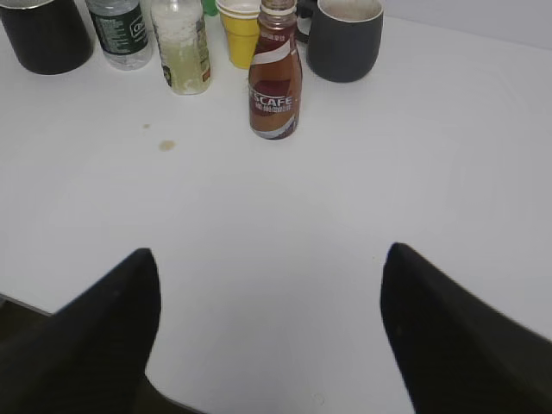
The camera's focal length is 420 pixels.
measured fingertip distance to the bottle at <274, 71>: 0.31 metres
